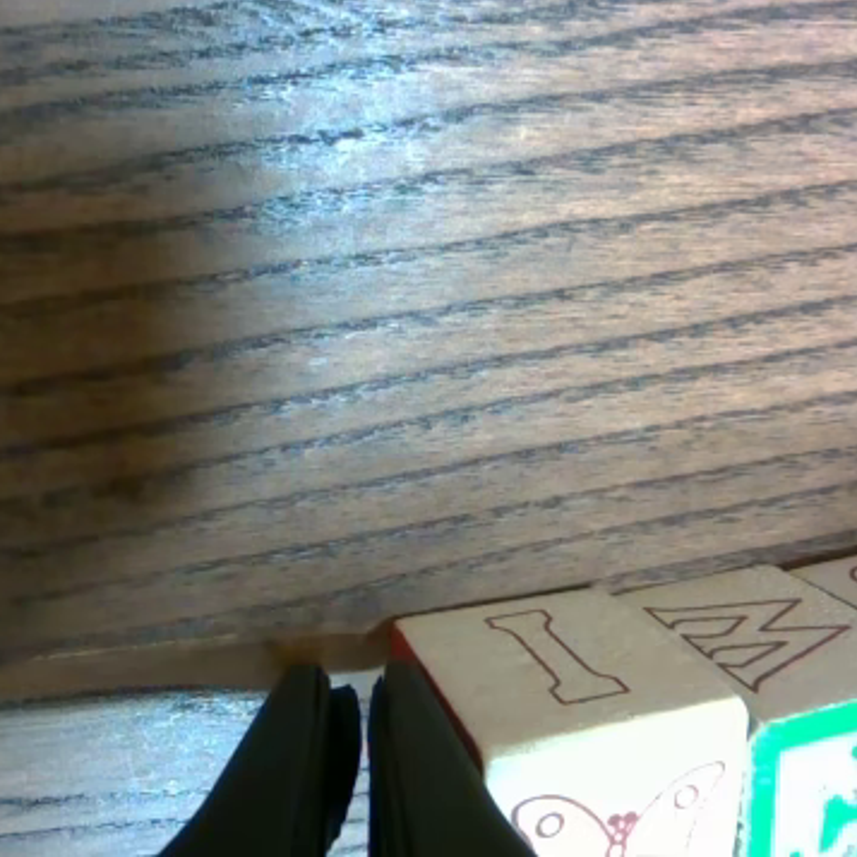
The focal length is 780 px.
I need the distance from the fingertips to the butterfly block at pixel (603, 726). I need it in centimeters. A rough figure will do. 3 centimeters
